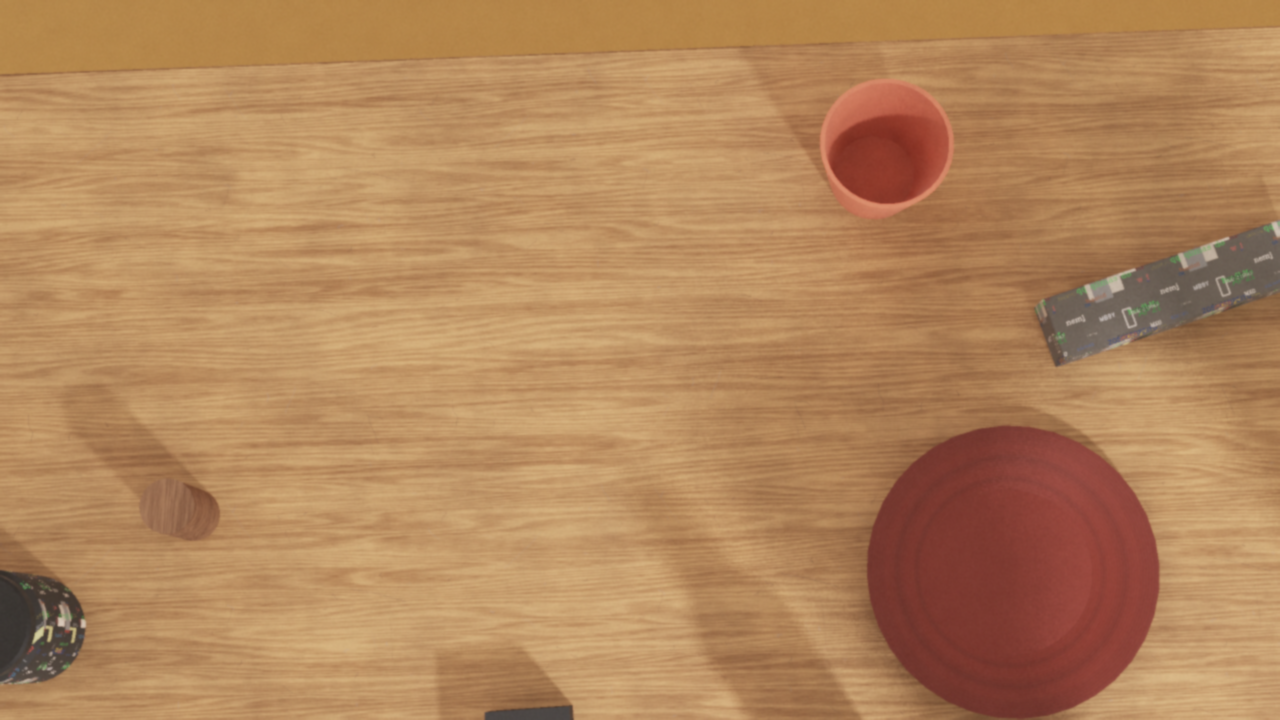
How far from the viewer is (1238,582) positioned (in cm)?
147.2

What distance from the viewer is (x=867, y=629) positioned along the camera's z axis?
147.1cm

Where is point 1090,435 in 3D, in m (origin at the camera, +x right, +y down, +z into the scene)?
(0.316, 0.053, 1.488)

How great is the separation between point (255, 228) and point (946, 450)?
51.4cm

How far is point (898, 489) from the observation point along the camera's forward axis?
1.466 meters

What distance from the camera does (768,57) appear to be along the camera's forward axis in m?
1.530

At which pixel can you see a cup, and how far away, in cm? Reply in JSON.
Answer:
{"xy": [885, 147], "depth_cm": 151.6}

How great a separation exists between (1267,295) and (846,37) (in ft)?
2.818

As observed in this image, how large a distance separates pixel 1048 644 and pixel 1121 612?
0.054 metres

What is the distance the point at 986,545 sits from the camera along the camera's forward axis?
4.837 ft

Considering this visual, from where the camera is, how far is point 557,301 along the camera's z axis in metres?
1.507

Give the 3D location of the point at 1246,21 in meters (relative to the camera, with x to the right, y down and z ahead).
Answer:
(0.645, -0.360, 2.260)

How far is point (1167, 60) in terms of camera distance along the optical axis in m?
1.526

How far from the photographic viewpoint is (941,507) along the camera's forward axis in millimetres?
1475

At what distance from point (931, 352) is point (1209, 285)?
0.642ft
